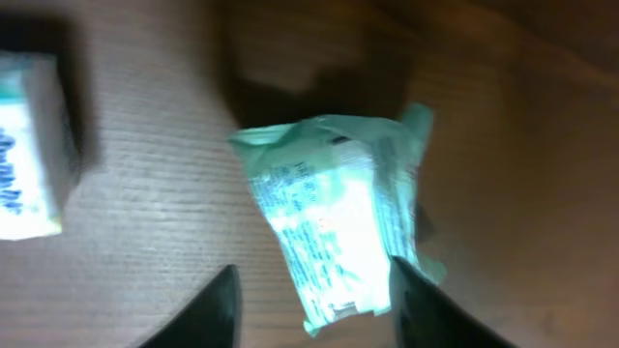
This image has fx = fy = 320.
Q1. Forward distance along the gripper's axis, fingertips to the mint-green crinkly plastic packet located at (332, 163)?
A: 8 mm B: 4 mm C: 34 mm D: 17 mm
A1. C: 34 mm

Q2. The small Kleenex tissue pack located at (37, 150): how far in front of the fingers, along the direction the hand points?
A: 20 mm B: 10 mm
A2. B: 10 mm

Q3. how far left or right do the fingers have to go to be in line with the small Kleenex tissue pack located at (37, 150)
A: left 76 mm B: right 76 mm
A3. A: left 76 mm

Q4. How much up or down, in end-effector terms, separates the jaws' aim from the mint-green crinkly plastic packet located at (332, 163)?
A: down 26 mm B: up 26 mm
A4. B: up 26 mm

